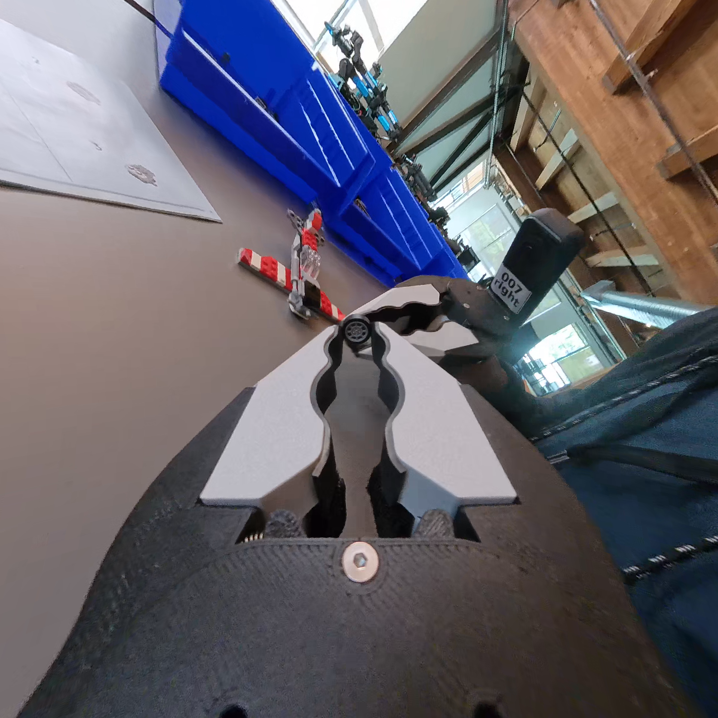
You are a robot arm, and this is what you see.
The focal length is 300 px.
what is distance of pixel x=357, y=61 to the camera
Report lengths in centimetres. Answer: 188.6
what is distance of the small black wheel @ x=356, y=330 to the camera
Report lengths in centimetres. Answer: 14.5
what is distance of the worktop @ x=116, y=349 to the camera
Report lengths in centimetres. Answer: 13.1
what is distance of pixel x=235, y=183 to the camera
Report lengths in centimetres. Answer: 29.2
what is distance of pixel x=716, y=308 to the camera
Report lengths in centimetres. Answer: 29.9
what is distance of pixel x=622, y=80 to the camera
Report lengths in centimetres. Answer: 336.1
